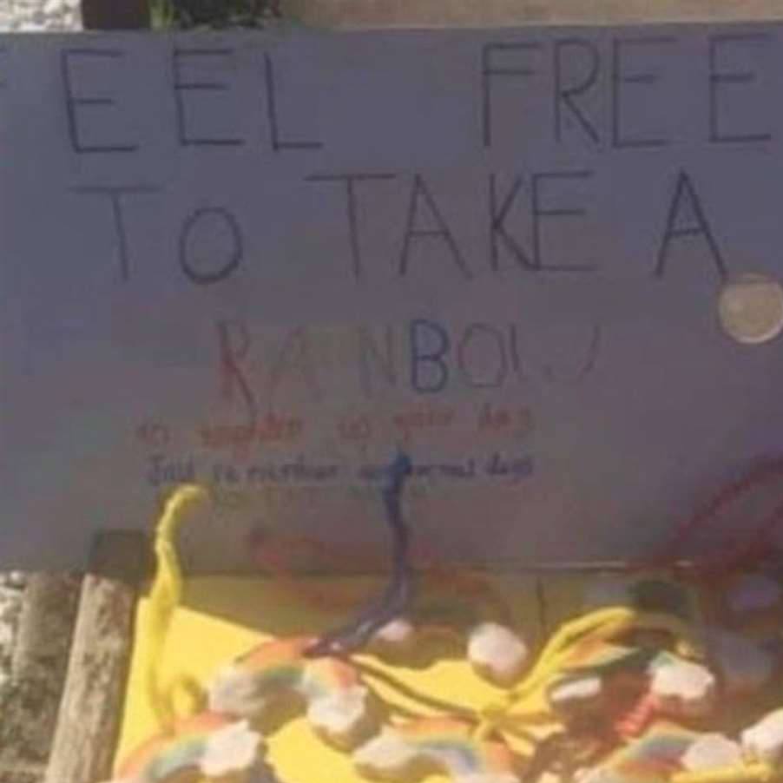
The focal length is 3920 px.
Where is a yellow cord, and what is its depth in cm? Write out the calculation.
Position in the image: (167, 607)
Edge pixels: (163, 730), (180, 486)
Size in pixels = √((180 − 163)² + (730 − 486)²) = 245 px
True size ≈ 6.5 cm
Distance from the camera = focal length × true size ÷ size in pixels = 3920 × 6.5 ÷ 245 = 104.0 cm
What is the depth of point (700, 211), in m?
1.014
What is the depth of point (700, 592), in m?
1.059
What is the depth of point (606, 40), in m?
0.990
